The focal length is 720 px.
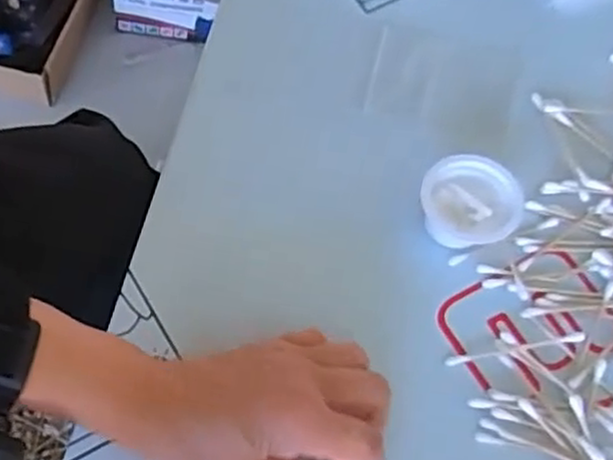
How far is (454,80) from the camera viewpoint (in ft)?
1.580

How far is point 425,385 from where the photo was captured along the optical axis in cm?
40.0

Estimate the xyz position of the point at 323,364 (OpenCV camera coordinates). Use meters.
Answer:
(0.007, 0.067, 0.354)

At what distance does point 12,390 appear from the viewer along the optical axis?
28.7 cm

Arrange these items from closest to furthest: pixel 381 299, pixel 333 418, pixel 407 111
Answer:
1. pixel 333 418
2. pixel 381 299
3. pixel 407 111

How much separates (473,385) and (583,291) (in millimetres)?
87

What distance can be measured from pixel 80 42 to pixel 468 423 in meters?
0.867

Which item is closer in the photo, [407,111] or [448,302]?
[448,302]

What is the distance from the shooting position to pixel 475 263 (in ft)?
1.438

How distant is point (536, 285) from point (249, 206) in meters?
0.170

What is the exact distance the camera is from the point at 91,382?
1.009 feet

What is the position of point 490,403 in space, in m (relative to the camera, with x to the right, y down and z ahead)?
(0.095, 0.094, 0.397)

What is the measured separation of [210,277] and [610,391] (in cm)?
22.5

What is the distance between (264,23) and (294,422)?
0.281 metres

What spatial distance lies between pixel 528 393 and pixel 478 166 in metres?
0.129

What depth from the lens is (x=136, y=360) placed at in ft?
1.093

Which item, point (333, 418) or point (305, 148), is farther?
point (305, 148)

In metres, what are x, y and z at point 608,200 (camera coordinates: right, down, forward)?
(0.171, -0.014, 0.464)

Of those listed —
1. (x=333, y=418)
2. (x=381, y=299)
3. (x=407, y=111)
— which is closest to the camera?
(x=333, y=418)

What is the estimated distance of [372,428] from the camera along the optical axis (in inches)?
13.56

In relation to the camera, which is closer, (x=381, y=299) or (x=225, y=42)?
(x=381, y=299)

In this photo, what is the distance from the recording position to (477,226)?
43.0 cm

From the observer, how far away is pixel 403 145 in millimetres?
464
